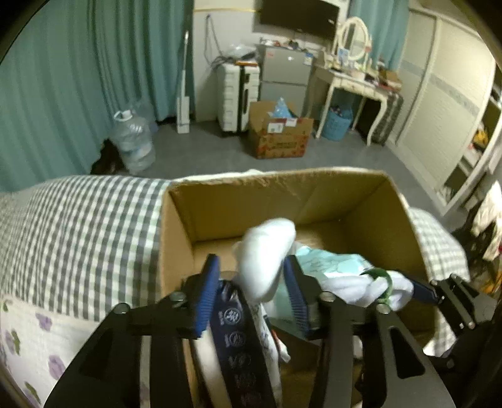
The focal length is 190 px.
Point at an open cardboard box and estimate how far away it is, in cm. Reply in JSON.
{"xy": [329, 201], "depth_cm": 20.1}
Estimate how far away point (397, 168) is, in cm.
166.6
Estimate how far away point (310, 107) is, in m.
1.769
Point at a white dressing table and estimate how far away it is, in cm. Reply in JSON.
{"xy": [355, 82], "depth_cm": 125.5}
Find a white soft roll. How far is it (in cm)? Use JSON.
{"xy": [267, 254], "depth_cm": 10.7}
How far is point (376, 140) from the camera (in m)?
1.865
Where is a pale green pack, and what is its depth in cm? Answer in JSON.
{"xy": [329, 260], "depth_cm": 14.4}
